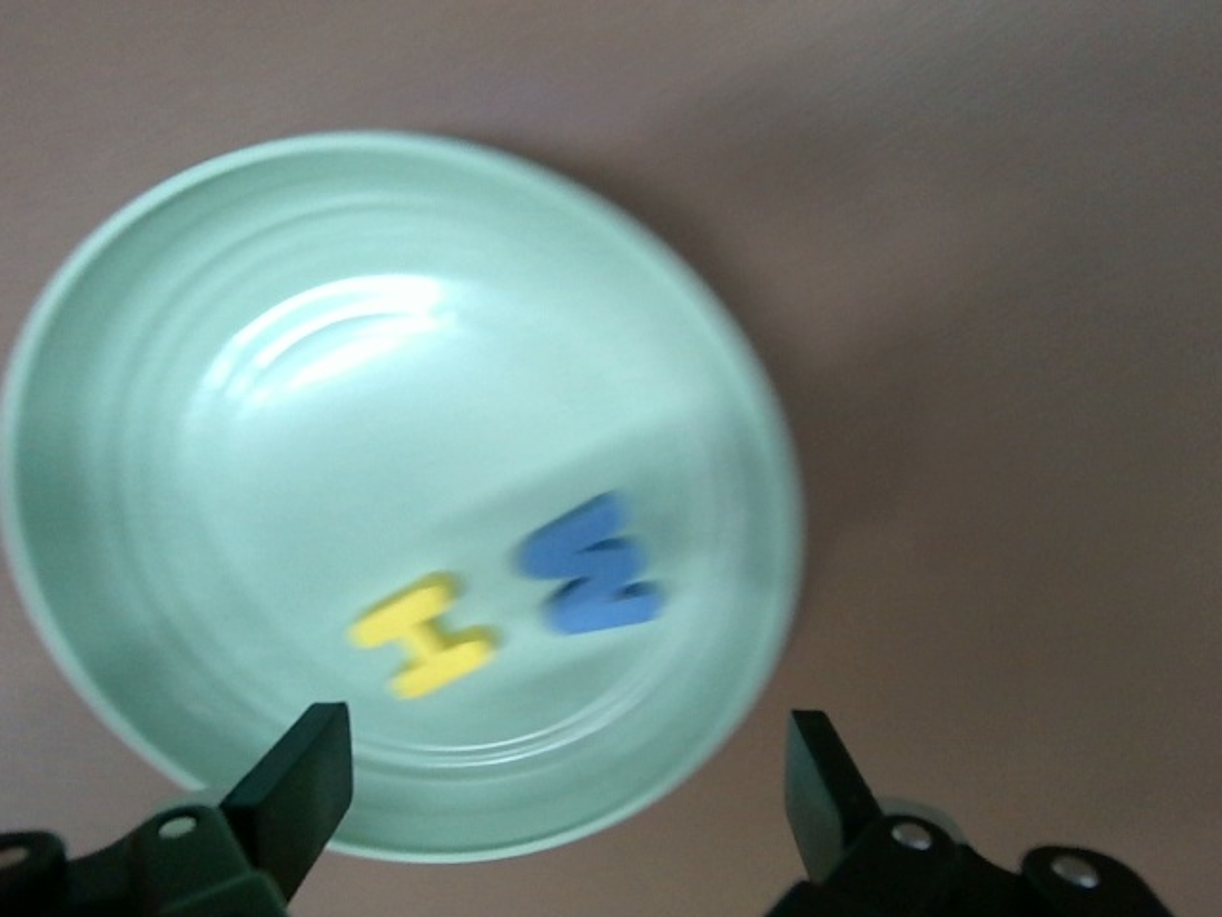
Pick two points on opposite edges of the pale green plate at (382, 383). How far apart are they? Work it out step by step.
Real span ≈ 19.8 cm
Edges: (20, 337), (779, 650)
Span in the image = √((779 − 20)² + (650 − 337)²) = 821 px
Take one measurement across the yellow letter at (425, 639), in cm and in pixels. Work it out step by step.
Real span ≈ 3.1 cm
Edges: (391, 596), (457, 678)
Span in the image = √((457 − 391)² + (678 − 596)²) = 105 px
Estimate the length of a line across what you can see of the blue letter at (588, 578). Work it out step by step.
Real span ≈ 3.6 cm
Edges: (563, 515), (608, 629)
Span in the image = √((608 − 563)² + (629 − 515)²) = 123 px
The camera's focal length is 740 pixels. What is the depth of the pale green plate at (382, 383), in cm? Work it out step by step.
Depth = focal length × real span ÷ span in the image = 740 × 19.8 ÷ 821 = 17.8 cm
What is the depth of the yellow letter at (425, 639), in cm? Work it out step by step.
Depth = focal length × real span ÷ span in the image = 740 × 3.1 ÷ 105 = 21.8 cm
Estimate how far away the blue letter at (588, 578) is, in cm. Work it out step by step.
Depth = focal length × real span ÷ span in the image = 740 × 3.6 ÷ 123 = 21.7 cm
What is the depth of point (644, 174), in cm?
18.2
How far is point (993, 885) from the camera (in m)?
0.10
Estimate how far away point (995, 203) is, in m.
0.18
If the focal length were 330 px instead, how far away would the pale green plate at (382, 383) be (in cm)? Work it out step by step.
Depth = focal length × real span ÷ span in the image = 330 × 19.8 ÷ 821 = 8.0 cm
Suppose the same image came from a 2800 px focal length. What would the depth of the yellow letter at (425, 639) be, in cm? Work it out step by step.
Depth = focal length × real span ÷ span in the image = 2800 × 3.1 ÷ 105 = 82.7 cm
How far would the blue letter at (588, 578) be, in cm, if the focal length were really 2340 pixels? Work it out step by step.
Depth = focal length × real span ÷ span in the image = 2340 × 3.6 ÷ 123 = 68.5 cm
